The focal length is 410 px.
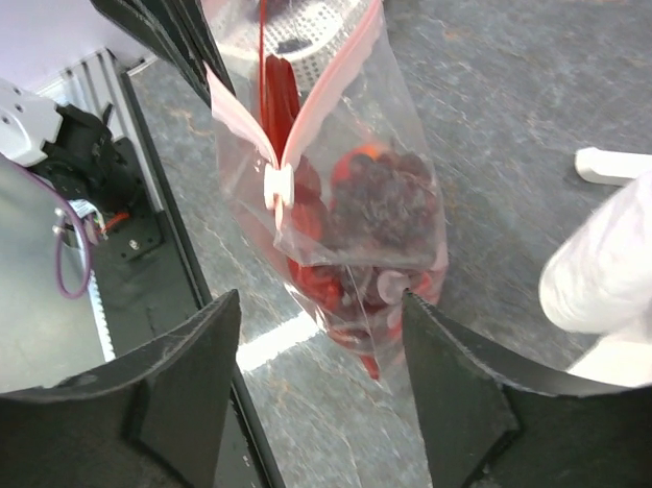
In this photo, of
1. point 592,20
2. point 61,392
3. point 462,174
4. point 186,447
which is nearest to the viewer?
point 61,392

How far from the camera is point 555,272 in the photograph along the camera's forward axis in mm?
218

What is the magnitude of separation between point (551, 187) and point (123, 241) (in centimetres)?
52.4

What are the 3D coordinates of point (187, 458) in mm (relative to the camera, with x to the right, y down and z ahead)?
(-32, 49, 92)

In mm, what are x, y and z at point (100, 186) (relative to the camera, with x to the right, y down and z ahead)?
(-267, -69, 480)

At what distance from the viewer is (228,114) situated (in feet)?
0.577

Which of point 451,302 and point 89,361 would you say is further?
point 89,361

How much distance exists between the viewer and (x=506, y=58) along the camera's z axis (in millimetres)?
523

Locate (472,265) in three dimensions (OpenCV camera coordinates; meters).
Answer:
(0.157, 0.023, 0.437)

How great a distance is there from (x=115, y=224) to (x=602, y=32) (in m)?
0.672

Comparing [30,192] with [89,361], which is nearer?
[89,361]

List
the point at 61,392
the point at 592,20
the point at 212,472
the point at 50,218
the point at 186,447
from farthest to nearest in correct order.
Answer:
the point at 50,218, the point at 592,20, the point at 212,472, the point at 186,447, the point at 61,392

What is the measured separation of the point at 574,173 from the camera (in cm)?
45.0

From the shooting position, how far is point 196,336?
10.2 centimetres

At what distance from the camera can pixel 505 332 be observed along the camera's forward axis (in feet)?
1.332

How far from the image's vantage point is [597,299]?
19.0 cm

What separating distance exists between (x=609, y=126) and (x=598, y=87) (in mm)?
57

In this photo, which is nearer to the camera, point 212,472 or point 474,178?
point 212,472

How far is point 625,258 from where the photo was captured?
0.168m

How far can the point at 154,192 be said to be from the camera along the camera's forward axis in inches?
22.15

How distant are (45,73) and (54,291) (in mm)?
405

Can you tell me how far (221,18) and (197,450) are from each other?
658 millimetres

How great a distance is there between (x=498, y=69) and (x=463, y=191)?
0.597ft
